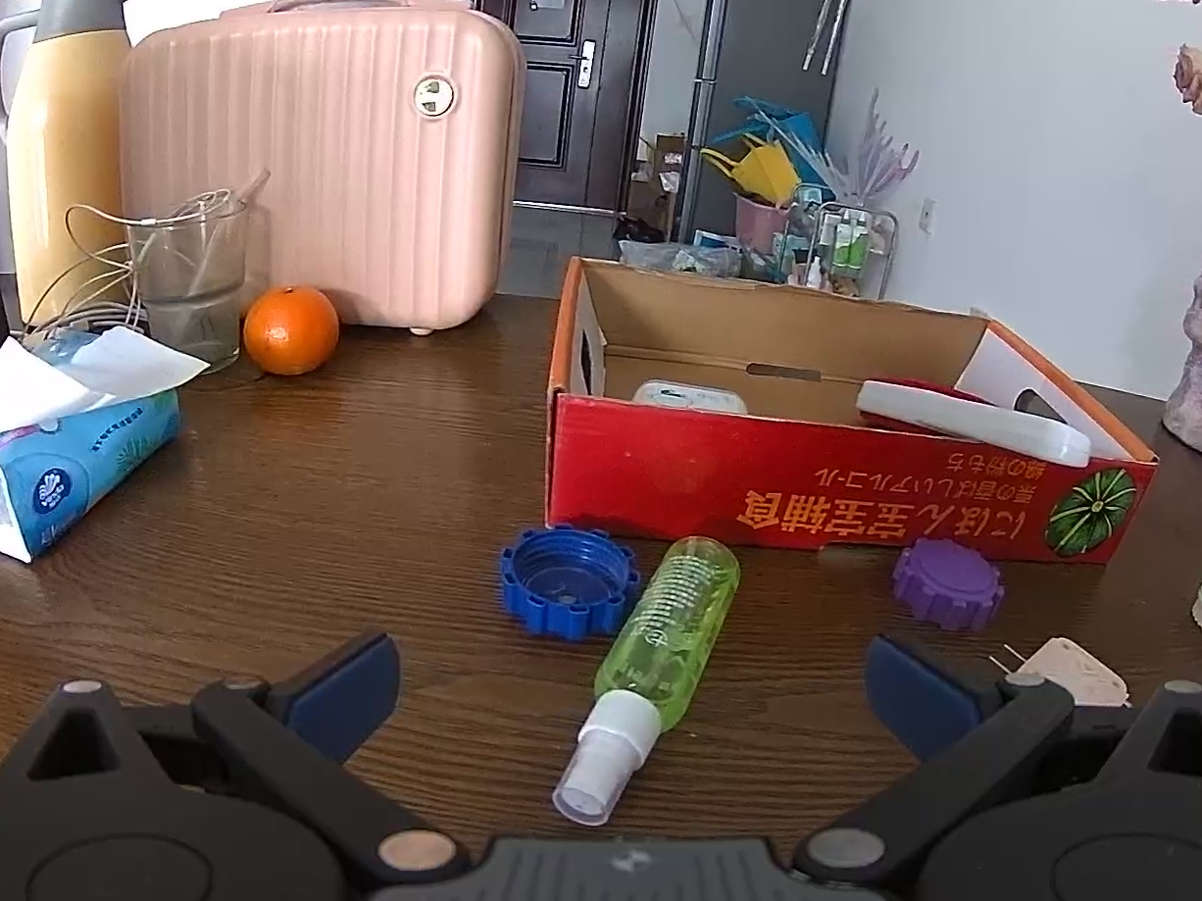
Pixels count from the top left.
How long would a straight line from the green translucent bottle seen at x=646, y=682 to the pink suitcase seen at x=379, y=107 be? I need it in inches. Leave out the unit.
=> 15.4
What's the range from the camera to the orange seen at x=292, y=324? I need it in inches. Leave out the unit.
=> 16.3
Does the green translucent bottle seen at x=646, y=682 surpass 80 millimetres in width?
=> no
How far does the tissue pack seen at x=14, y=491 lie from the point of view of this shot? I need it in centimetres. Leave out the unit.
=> 23.1
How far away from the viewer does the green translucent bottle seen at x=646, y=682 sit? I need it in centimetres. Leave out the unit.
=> 22.5
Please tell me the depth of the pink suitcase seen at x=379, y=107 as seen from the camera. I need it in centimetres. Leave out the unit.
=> 41.6
